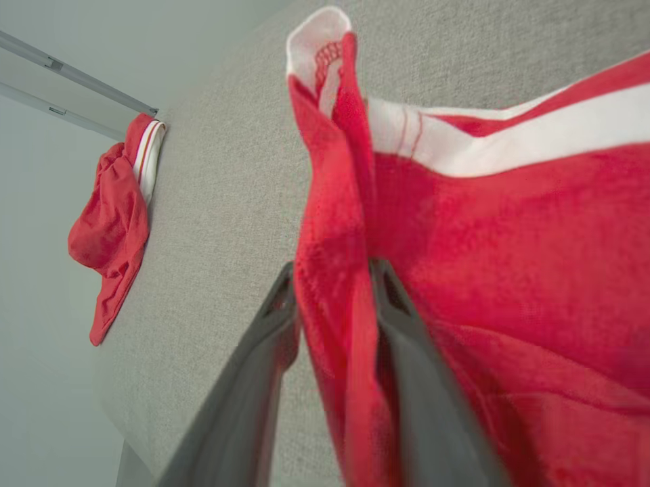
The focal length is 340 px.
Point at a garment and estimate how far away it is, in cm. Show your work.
Pixel: (109, 234)
Endpoints: (77, 218), (147, 237)
Span in the image = sqrt((147 - 77)^2 + (237 - 218)^2) = 73 px
Real span ≈ 8.6 cm
Depth = focal length * real span / span in the image = 340 * 8.6 / 73 = 40.1 cm
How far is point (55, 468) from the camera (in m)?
0.778
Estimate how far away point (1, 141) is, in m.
0.765
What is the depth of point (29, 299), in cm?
78.2
